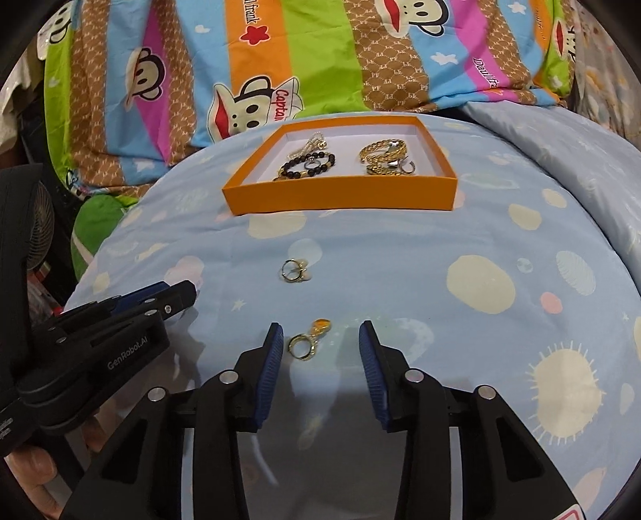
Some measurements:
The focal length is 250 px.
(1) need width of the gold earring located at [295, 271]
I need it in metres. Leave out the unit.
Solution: 0.020
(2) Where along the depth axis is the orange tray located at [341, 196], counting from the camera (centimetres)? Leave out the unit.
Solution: 19.9
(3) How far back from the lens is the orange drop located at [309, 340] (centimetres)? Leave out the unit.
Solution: 13.2
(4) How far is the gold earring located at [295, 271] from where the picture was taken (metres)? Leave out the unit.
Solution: 0.169
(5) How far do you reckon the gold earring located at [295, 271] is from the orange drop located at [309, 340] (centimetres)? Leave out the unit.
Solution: 5.4
